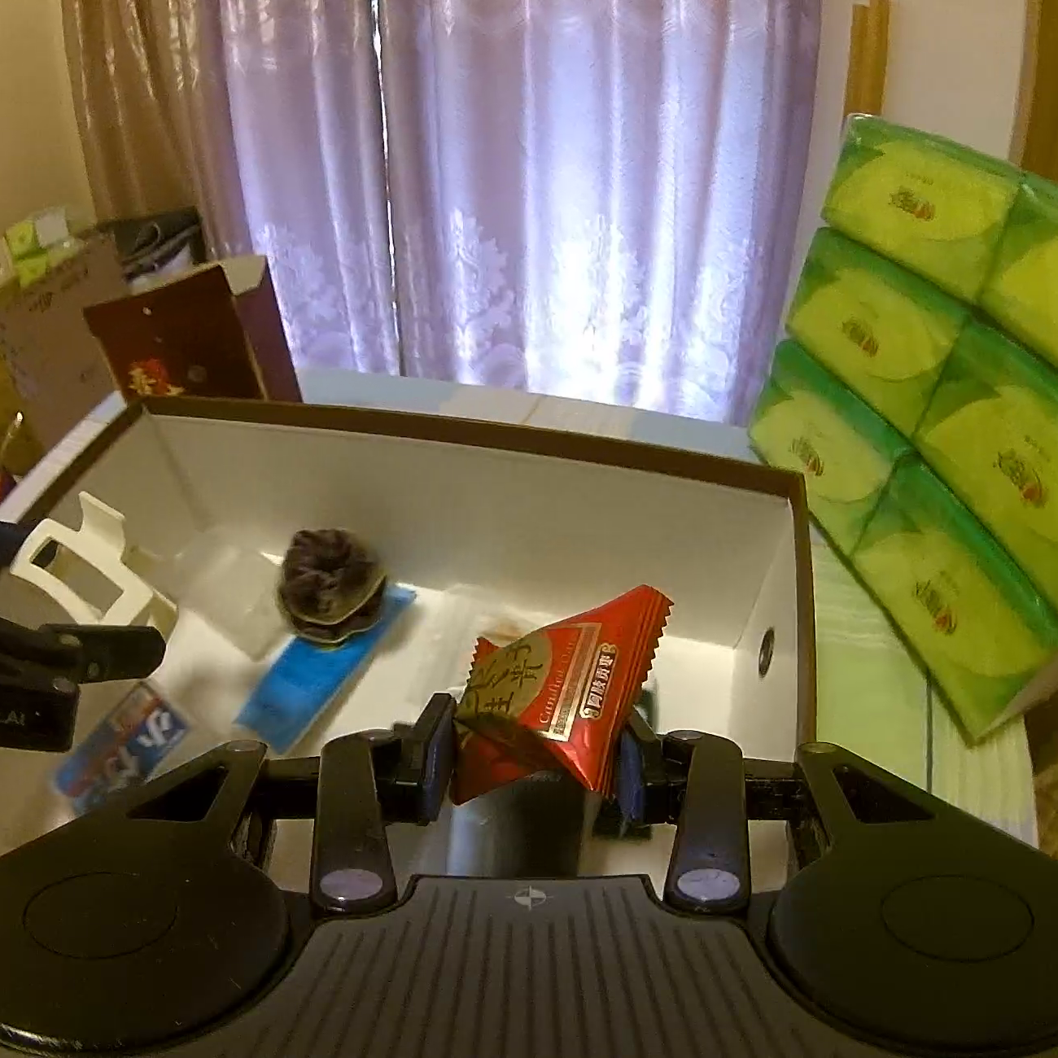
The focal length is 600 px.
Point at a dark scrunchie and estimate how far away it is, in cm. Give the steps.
Position in the image: (328, 578)
Edge pixels: (318, 645), (345, 530)
Span in pixels = √((345 − 318)² + (645 − 530)²) = 118 px
Real span ≈ 5.9 cm
Depth = focal length × real span ÷ span in pixels = 600 × 5.9 ÷ 118 = 30.0 cm
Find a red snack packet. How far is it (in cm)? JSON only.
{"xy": [562, 691], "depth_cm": 11.2}
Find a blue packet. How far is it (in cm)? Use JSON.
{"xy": [319, 683], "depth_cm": 26.2}
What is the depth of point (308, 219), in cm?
112.0
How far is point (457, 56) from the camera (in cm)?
83.0
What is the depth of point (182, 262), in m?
1.139
